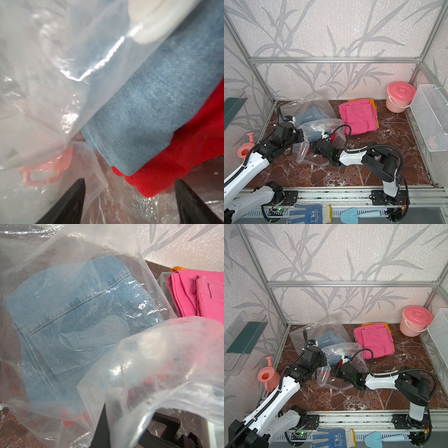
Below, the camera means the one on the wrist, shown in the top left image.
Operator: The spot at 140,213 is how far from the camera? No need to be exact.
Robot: 7 in.
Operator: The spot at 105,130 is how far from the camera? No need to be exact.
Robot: 6 in.
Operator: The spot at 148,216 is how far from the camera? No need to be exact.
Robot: 6 in.
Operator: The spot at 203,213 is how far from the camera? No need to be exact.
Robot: 2 in.
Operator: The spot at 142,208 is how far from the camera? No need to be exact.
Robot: 7 in.
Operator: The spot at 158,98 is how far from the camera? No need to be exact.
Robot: 3 in.
